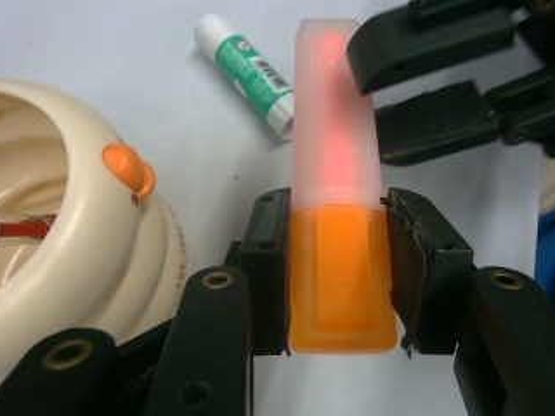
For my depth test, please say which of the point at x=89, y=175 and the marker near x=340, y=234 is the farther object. the point at x=89, y=175
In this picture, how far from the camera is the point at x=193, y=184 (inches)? 8.9 inches
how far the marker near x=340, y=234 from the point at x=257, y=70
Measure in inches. 6.7 inches
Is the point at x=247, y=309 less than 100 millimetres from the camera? yes
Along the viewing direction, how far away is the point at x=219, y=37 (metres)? 0.238 metres
